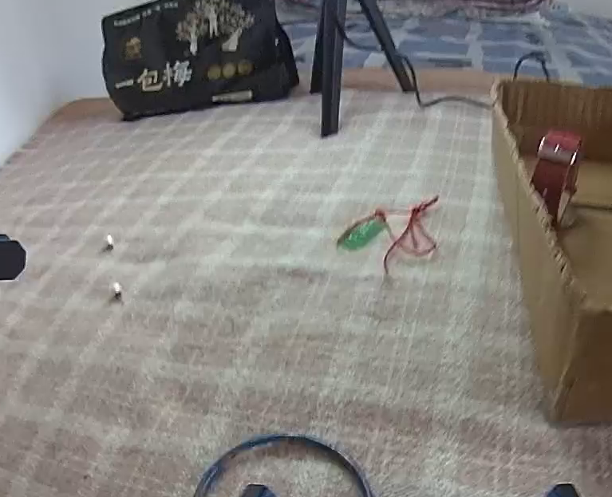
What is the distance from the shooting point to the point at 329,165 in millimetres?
372

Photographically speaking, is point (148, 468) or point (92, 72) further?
point (92, 72)

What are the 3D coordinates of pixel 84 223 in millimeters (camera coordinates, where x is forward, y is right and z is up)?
(375, -182, 29)

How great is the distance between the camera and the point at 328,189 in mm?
340

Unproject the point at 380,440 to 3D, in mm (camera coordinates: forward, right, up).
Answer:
(173, 27, -72)

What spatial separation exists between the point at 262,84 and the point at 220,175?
0.607ft

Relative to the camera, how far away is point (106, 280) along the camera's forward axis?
300 millimetres

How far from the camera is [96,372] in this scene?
0.23 metres

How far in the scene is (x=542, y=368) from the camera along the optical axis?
0.18 meters

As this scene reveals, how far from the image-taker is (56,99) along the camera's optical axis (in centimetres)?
69.4

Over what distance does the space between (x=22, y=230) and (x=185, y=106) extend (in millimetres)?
245

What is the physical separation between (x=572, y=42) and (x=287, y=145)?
741 millimetres

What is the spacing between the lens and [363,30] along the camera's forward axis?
0.93 meters

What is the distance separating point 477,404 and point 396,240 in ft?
0.39

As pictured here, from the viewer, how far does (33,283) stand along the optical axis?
0.32m

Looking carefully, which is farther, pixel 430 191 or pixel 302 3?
pixel 302 3

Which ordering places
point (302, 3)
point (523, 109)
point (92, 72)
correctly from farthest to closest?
point (302, 3) > point (92, 72) > point (523, 109)

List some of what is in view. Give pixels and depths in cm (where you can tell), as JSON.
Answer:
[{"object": "pendant", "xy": [364, 232], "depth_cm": 28.7}, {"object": "red bracelet", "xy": [558, 161]}]
